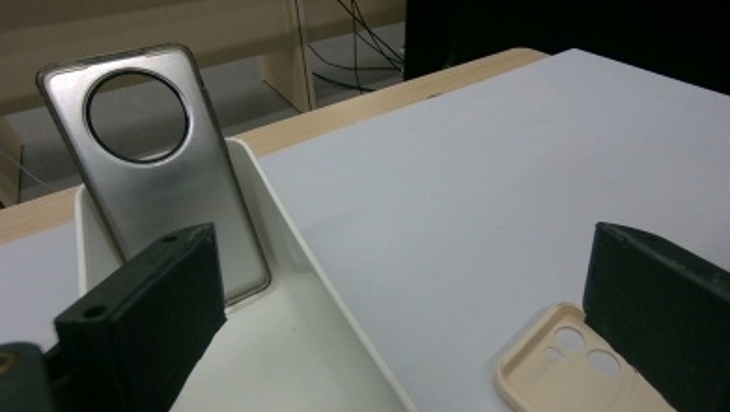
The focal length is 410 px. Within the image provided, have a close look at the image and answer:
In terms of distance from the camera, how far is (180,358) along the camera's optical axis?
0.074m

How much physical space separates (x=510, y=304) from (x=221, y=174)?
20.8 centimetres

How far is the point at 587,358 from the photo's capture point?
0.236m

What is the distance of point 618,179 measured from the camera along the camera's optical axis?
14.50 inches

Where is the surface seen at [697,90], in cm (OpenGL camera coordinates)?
(41.6, 14.5, -49.8)

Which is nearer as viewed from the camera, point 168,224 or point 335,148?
point 168,224

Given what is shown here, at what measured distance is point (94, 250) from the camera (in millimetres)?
206

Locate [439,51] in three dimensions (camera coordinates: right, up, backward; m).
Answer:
(0.287, 0.595, -1.557)

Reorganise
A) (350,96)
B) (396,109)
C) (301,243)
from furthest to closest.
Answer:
(350,96) → (396,109) → (301,243)

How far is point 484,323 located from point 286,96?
190.8 cm

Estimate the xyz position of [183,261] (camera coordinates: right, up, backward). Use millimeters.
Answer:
(-34, -11, -77)

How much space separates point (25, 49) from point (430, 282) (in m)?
1.533

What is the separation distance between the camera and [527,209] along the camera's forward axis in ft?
1.124

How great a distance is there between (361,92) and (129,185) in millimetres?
1854

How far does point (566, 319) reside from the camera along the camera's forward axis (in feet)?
0.844

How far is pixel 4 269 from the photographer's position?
315 mm

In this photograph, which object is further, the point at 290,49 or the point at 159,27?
the point at 290,49

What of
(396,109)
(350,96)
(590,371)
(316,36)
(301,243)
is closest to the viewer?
(301,243)

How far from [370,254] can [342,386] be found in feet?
0.351

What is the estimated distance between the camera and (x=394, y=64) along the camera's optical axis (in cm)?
222.9

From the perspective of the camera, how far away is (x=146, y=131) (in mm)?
1858

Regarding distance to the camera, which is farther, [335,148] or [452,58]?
[452,58]

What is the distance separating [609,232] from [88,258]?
0.214 meters
